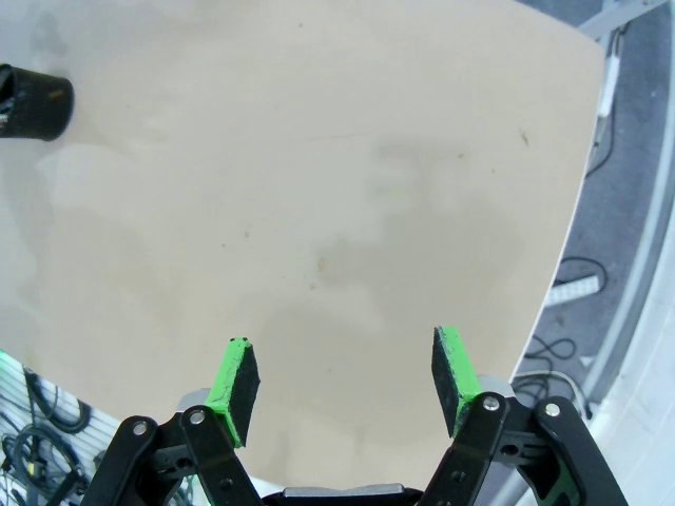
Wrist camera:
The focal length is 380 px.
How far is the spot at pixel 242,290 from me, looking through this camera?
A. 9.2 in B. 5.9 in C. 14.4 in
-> C
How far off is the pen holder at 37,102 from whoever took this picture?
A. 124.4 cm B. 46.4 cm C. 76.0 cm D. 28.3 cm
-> D
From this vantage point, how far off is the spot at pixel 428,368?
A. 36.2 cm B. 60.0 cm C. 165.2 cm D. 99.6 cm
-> A
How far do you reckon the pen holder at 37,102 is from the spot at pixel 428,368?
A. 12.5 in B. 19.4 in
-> B
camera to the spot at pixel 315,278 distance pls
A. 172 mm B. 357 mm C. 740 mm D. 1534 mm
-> B
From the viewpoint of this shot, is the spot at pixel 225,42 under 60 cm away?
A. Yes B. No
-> A
